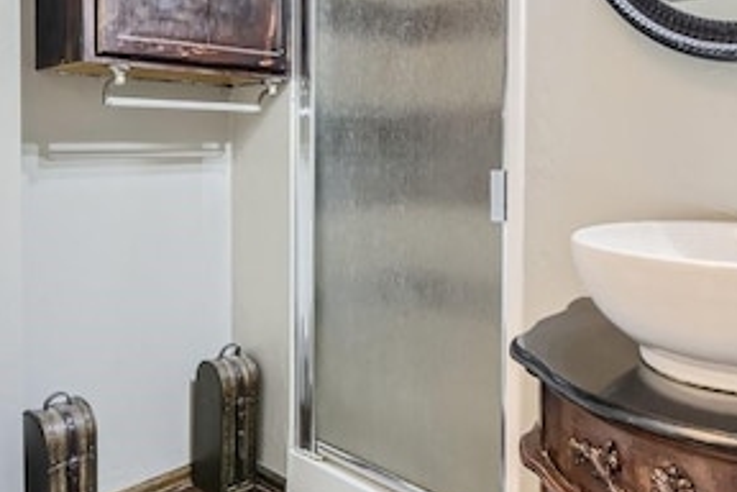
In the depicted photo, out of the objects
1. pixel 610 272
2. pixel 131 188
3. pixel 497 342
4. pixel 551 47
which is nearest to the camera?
pixel 610 272

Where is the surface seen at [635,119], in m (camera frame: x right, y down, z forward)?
(0.52, -0.25, 1.31)

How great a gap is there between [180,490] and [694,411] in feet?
6.32

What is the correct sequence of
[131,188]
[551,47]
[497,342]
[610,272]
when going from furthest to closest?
[131,188] > [497,342] > [551,47] > [610,272]

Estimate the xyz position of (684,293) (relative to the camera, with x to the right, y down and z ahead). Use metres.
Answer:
(0.37, 0.05, 0.82)

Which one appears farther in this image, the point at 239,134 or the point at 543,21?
the point at 239,134

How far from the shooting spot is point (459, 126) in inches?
70.4

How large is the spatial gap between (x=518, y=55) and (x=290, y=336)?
3.97ft

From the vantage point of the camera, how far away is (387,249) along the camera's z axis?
2.03 metres

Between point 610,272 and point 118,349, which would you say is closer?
point 610,272

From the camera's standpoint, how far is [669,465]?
0.84m

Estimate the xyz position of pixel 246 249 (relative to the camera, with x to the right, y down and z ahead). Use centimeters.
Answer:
(-41, 0, 238)

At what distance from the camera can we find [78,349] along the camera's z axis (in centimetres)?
212

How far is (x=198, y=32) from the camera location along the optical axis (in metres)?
1.83

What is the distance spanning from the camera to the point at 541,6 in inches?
56.0

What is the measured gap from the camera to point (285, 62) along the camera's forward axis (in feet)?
6.79

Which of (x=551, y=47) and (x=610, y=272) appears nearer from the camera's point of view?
(x=610, y=272)

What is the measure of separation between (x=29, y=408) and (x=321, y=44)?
1324mm

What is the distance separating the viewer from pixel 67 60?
171 cm

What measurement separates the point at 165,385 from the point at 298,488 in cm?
53

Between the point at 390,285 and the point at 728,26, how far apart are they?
1.18 metres

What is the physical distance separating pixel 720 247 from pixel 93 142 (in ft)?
5.57

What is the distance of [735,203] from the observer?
1.19 metres
